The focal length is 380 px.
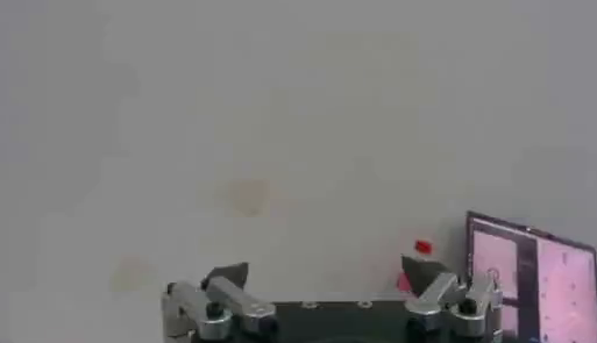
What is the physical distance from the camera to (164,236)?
64.7 cm

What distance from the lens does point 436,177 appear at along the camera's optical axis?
2.426 ft

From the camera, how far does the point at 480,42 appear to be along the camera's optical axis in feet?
2.442

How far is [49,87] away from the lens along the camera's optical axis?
0.612m

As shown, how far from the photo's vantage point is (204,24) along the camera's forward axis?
651 mm

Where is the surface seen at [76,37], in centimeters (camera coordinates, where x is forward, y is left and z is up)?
(61.6, 35.6, 21.4)

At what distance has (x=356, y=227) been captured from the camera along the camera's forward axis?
0.710m

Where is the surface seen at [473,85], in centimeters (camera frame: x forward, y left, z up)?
(74.6, -34.9, 17.2)

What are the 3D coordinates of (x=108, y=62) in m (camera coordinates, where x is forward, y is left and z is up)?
(0.625, 0.309, 0.178)

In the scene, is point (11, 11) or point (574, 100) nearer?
point (11, 11)

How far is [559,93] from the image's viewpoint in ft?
2.589

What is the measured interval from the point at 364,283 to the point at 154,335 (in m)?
0.384

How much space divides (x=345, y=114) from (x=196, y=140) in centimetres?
26.9

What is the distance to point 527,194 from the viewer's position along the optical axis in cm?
78.4

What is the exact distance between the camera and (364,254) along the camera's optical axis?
0.714 meters

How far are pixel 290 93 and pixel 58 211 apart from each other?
0.428 m

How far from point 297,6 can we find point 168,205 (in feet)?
1.359

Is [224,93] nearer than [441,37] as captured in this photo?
Yes

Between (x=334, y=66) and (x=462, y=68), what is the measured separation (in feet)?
0.861

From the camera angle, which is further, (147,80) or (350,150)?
(350,150)

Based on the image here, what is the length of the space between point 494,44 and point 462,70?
0.297 feet
